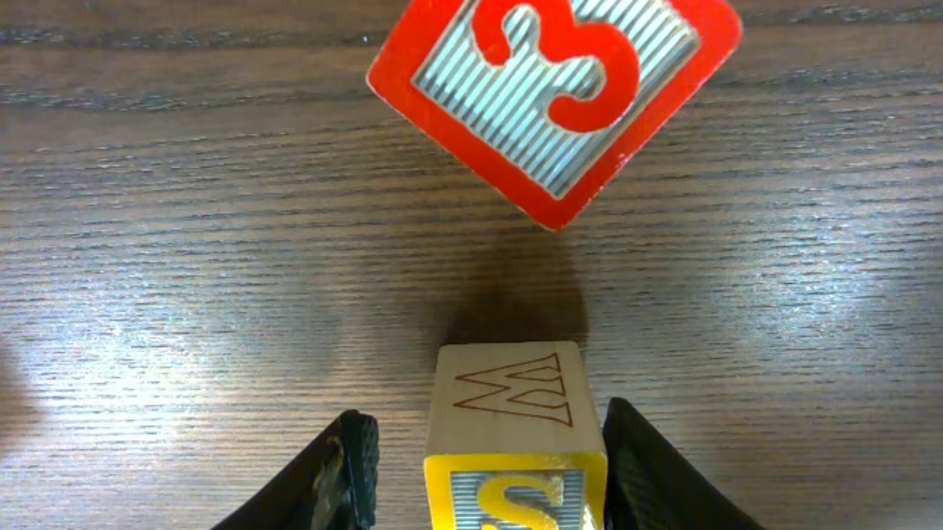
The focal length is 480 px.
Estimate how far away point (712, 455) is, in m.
0.12
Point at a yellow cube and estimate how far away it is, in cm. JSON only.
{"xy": [516, 449], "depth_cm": 7.8}
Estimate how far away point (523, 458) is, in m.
0.08
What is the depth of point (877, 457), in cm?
11.6
